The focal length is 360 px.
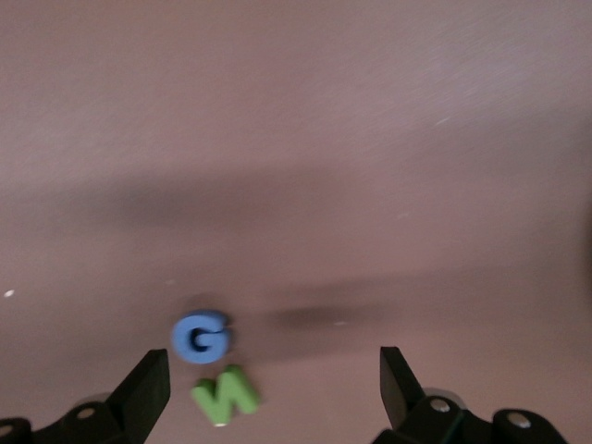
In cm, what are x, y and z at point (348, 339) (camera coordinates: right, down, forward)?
(3.0, 6.9, 21.2)

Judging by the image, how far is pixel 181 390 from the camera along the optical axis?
224 mm

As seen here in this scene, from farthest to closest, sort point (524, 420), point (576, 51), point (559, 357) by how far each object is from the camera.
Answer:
point (559, 357)
point (576, 51)
point (524, 420)

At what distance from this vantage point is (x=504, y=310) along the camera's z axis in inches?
8.05

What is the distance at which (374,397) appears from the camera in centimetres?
21.9

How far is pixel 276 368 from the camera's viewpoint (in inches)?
8.58

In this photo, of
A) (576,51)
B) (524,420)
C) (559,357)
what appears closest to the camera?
(524,420)

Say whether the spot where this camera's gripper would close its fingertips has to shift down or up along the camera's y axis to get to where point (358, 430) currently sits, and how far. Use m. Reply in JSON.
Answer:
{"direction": "down", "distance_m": 0.071}

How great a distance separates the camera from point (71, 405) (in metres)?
0.230

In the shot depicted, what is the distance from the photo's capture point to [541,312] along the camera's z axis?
0.204m

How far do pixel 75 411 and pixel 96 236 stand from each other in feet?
0.404

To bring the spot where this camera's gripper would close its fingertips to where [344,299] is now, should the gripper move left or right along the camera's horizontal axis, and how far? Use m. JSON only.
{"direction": "right", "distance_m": 0.038}

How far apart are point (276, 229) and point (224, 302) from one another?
54 mm

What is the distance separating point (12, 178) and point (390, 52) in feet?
0.709

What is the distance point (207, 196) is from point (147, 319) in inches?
3.35

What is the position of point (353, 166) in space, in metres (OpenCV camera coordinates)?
(0.030, -0.031, 0.190)

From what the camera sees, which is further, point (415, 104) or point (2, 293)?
point (2, 293)

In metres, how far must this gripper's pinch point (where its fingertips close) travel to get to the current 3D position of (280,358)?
0.057

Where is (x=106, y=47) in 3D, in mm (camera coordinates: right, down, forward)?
(-98, -90, 182)

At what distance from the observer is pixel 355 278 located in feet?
0.668

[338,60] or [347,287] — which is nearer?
[338,60]

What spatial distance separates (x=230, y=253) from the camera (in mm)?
203

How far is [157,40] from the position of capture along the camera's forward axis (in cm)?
18.0

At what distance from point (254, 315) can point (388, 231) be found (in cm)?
9.1

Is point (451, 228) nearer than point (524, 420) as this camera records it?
No

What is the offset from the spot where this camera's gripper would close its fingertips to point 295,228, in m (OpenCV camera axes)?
(0.009, -0.057, 0.035)

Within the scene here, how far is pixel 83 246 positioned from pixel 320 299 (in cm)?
14.0
